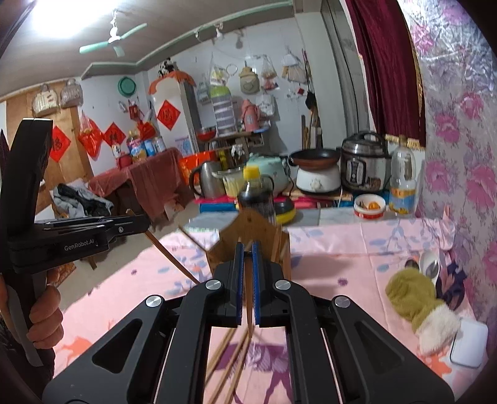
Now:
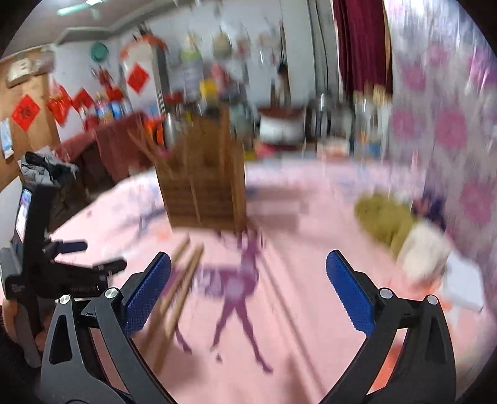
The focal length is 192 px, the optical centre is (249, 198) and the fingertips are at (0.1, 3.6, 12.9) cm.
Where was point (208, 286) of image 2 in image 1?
[259, 360]
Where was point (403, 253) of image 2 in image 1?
[419, 331]
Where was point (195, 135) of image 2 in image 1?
[241, 219]
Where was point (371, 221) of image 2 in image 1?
[399, 301]
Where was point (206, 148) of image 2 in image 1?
[253, 236]
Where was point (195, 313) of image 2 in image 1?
[249, 382]
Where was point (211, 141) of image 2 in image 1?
[258, 231]
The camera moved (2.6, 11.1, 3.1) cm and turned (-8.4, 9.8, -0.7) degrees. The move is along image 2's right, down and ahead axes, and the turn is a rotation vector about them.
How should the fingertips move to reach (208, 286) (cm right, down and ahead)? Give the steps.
Match in image 1: (259, 360)
Lens distortion: too large to triangulate
Depth by eye ≈ 22.7 cm
Right of the camera ≈ -5.3 cm
Down from the camera ≈ 11.4 cm
Offset = (right, down, depth) - fingertips = (-5.3, 11.4, 22.7) - (0.1, 3.6, 12.9) = (-5.4, 7.8, 9.8) cm
Would the fingertips close on that exact spot? no
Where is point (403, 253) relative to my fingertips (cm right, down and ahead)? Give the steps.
Match in image 1: (419, 331)
Lens distortion: too large to triangulate
Depth by eye ≈ 19.9 cm
Right of the camera ≈ 22.0 cm
Down from the camera ≈ 7.8 cm
Offset = (right, down, depth) - fingertips = (22.0, 7.8, 19.9) - (0.1, 3.6, 12.9) = (21.9, 4.2, 7.0) cm
Would the fingertips close on that exact spot? no
